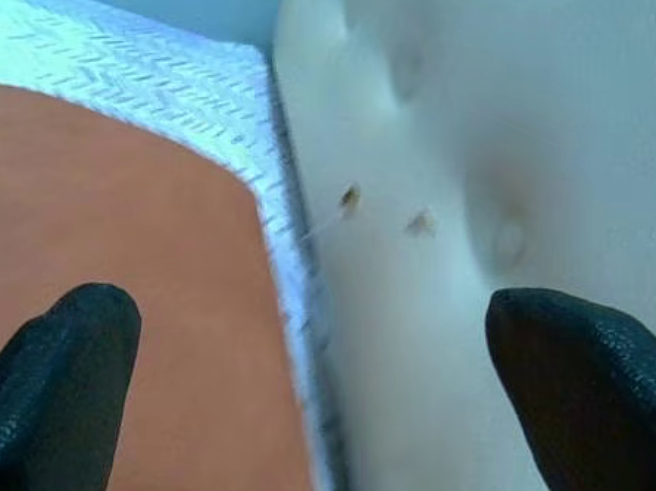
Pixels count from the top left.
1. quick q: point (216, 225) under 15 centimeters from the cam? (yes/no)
No
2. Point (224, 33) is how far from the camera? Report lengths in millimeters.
Approximately 840 millimeters
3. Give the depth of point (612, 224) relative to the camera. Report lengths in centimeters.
Approximately 18.7 centimeters
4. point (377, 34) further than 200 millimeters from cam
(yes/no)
Yes
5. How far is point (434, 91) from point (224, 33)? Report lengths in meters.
Approximately 0.601 meters
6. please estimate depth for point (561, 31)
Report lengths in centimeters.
Approximately 23.4 centimeters
